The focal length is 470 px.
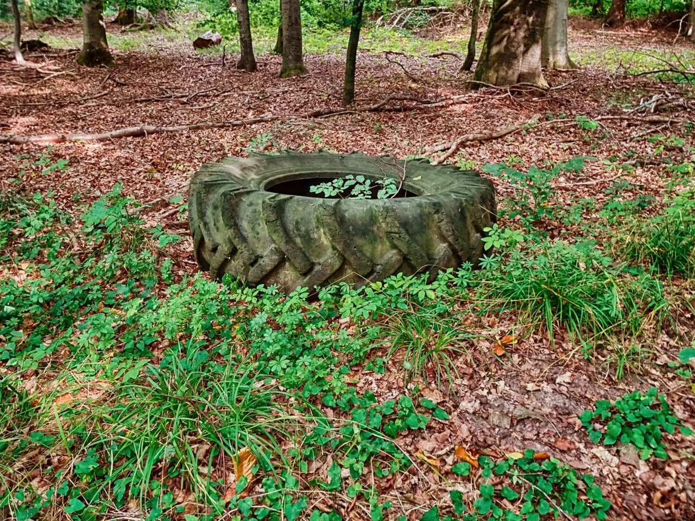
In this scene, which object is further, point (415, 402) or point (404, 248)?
point (404, 248)

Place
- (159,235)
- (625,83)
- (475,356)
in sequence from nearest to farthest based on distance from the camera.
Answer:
1. (475,356)
2. (159,235)
3. (625,83)

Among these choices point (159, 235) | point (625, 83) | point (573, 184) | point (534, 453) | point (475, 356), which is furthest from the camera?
point (625, 83)

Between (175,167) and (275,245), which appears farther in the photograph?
(175,167)

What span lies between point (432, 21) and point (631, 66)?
381 inches

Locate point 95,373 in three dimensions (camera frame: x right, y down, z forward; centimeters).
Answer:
(-132, 59, 246)

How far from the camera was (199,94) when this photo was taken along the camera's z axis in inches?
335

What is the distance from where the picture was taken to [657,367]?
7.88ft

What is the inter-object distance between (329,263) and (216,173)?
3.91 ft

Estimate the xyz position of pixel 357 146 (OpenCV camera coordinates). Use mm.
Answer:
(123, -1478, 6055)

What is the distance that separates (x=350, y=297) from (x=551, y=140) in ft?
15.1

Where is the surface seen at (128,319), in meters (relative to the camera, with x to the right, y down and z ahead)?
(-1.33, 0.36, 2.84)

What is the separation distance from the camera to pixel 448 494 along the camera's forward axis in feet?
6.21

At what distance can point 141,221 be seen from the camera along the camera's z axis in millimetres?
4094

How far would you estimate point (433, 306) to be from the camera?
2793 millimetres

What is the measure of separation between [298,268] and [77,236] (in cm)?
230

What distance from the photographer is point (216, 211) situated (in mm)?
3082

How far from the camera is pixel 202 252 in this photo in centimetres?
335

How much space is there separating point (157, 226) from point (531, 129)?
5004 millimetres

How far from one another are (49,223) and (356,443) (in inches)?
136

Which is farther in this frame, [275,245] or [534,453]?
[275,245]

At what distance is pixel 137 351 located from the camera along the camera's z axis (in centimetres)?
265

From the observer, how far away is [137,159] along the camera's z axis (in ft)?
18.9
